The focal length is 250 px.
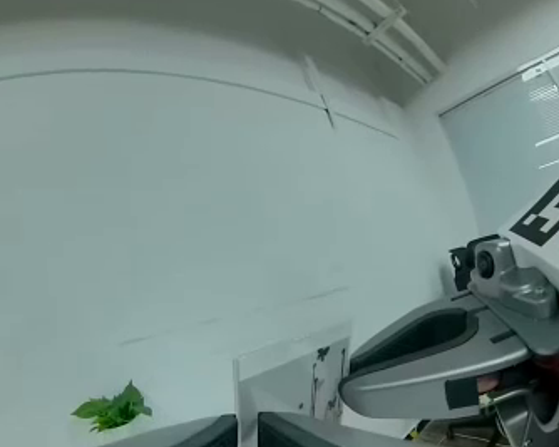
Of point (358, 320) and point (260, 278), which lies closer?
point (260, 278)

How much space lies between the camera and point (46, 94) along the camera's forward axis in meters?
0.735

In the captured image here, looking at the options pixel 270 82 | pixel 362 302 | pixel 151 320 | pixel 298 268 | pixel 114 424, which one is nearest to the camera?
pixel 114 424

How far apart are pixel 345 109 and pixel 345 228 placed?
90.8cm

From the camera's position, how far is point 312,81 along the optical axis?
160.4 centimetres

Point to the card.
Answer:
(292, 370)

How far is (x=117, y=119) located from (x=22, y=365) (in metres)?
0.892

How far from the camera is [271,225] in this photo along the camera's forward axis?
1014mm

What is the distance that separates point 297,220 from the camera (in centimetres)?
109.4

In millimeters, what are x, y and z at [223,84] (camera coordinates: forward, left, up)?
(1192, 247, 679)

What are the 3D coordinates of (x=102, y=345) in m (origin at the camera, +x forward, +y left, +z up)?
(0.536, 0.490, -0.317)

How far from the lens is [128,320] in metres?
0.604

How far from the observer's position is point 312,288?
3.309ft

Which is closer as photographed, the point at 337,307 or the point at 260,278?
the point at 260,278

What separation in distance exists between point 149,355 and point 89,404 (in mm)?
220

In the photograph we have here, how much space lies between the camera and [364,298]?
1.164 meters

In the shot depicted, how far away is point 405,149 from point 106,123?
205.5cm

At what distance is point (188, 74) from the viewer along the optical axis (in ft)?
3.629
